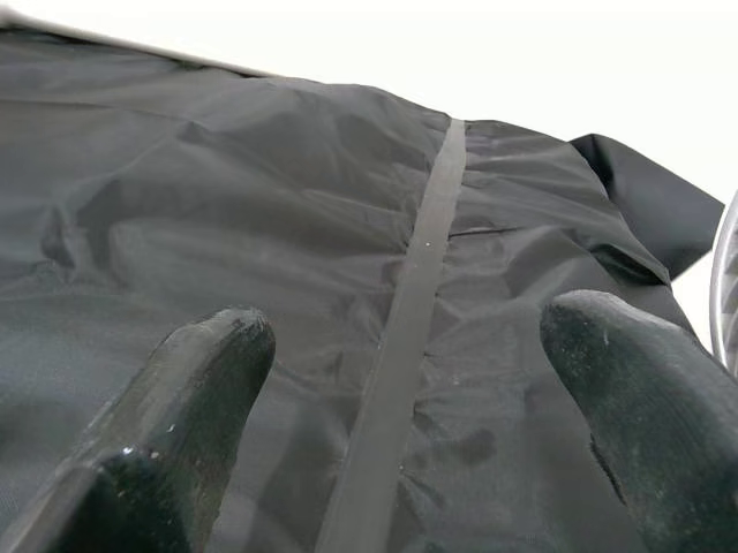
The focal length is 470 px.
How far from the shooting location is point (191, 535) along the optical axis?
0.067 metres

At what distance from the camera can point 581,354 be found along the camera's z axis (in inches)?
3.48

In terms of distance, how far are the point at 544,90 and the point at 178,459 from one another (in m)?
0.523

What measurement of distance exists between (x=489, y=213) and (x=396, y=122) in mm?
153

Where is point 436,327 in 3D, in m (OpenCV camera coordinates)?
(0.029, 0.024, 0.191)

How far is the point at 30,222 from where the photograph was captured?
18.9cm

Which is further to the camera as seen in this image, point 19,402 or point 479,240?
point 479,240

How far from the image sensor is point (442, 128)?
451 mm

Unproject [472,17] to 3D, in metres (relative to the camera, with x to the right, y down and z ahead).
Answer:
(0.110, -0.257, 0.473)

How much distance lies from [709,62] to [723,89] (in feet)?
0.099

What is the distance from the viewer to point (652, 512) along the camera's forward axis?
0.069 metres

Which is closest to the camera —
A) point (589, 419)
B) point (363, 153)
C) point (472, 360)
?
point (589, 419)

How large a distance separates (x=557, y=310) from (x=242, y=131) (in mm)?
228

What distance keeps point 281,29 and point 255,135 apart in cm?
30.6

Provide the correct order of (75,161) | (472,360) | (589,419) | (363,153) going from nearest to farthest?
(589,419), (472,360), (75,161), (363,153)

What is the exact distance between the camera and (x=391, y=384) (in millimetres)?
166

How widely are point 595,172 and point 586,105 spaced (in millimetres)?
88

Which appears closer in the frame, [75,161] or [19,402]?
[19,402]

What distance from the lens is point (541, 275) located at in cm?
22.4

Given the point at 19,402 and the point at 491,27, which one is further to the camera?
the point at 491,27

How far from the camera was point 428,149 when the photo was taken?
379 millimetres

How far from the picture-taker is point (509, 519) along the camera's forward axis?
0.419ft

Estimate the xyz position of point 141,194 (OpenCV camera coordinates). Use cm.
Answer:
(-10.4, -3.4, 21.5)
